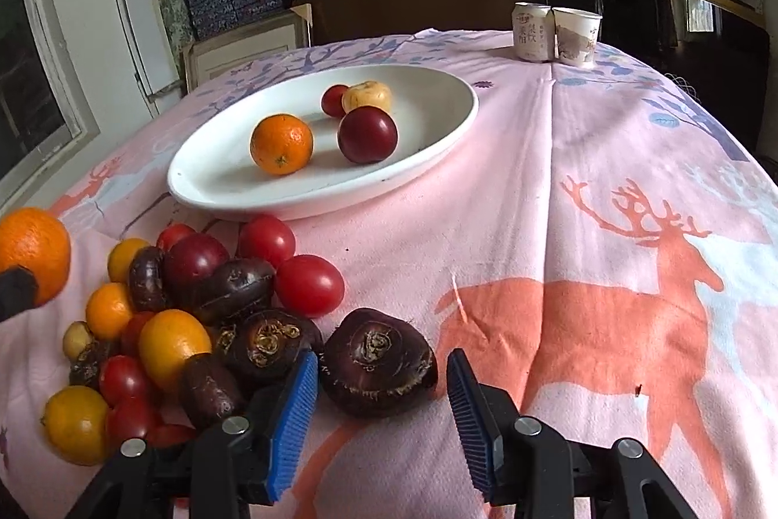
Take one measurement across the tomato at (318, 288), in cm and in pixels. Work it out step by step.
True size ≈ 3.2 cm
Edge pixels: (276, 273), (343, 297)
Size in pixels = √((343 - 276)² + (297 - 273)²) = 71 px
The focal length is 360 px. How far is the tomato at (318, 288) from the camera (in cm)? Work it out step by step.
Depth = focal length · true size / size in pixels = 360 · 3.2 / 71 = 16.2 cm
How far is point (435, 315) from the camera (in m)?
0.154
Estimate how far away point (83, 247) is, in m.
0.257
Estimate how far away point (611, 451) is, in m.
0.065
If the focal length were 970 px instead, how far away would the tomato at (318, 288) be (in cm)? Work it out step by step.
Depth = focal length · true size / size in pixels = 970 · 3.2 / 71 = 43.7 cm
